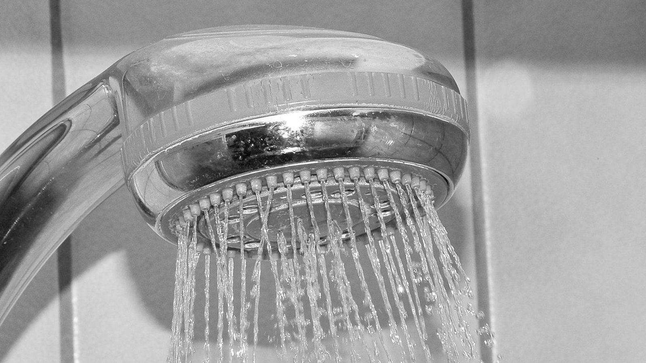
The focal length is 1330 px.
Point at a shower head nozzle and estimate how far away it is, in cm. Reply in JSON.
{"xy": [282, 114], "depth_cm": 31.3}
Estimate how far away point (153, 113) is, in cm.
32.3
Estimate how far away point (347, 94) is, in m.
0.315
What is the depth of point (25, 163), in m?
0.345
